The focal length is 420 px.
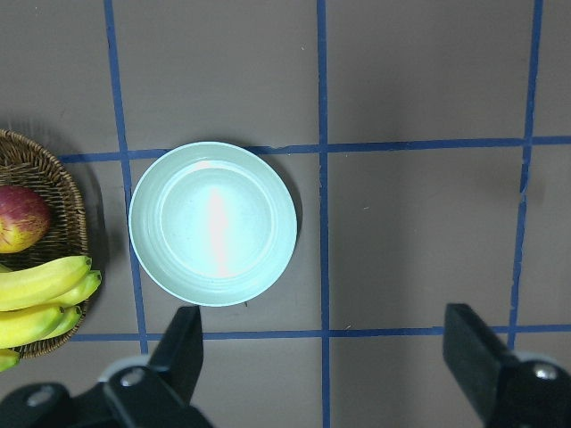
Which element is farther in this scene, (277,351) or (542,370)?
(277,351)

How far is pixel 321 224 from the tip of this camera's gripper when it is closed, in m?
0.350

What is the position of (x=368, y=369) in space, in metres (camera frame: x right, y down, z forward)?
(0.098, 0.204, 0.543)

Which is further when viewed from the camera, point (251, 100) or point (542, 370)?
point (251, 100)

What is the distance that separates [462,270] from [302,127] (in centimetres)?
26.3

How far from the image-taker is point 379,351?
0.538m

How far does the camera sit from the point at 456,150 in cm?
48.7

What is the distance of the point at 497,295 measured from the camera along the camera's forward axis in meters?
0.521

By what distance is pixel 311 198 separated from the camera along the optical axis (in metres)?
0.502

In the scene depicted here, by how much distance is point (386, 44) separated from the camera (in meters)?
0.466

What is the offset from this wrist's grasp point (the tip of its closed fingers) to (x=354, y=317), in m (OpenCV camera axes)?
(0.067, 0.095, 0.371)

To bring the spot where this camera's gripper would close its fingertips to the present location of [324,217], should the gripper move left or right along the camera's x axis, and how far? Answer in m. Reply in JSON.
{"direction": "right", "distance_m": 0.027}

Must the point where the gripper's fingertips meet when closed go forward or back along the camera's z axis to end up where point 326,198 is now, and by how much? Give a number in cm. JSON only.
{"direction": "forward", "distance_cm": 34.2}

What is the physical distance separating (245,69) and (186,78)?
68 millimetres

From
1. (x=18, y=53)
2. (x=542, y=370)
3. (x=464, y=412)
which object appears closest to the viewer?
(x=542, y=370)

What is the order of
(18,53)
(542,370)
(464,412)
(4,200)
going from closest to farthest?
(542,370) < (4,200) < (18,53) < (464,412)

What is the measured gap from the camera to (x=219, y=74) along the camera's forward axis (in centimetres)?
47.6

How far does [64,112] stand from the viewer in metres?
0.487

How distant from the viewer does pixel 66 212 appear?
498 mm

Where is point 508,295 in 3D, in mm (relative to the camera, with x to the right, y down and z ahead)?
(270, 104, 520)

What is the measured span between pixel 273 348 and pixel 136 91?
35.6 centimetres

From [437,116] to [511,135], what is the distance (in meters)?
0.090

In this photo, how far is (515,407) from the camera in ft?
0.268

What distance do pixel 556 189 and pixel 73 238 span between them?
1.895 ft

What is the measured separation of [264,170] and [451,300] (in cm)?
28.4

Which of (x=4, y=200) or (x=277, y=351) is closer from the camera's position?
(x=4, y=200)

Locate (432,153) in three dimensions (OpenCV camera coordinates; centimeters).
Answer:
(16.3, -6.9, 48.8)
